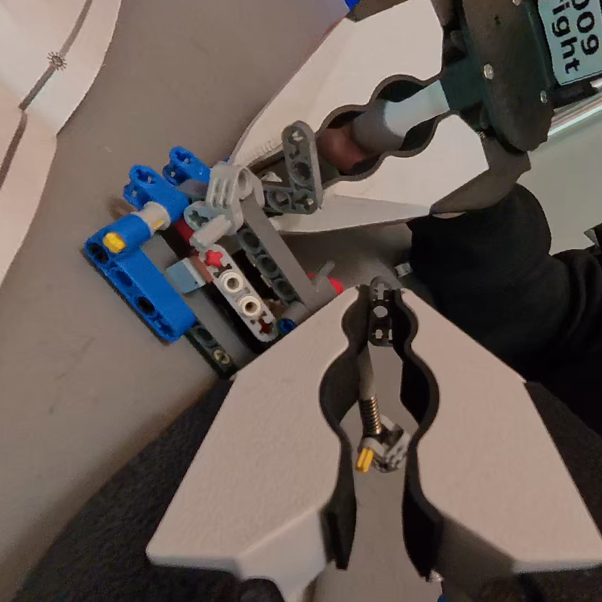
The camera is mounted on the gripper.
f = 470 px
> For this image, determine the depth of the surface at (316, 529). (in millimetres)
67
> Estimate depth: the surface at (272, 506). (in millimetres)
70
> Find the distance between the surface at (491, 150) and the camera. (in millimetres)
186
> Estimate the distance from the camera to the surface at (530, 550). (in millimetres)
57
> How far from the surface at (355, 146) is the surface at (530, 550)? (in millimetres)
198
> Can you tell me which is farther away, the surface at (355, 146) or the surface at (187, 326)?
surface at (355, 146)
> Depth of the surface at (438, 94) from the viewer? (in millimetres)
201
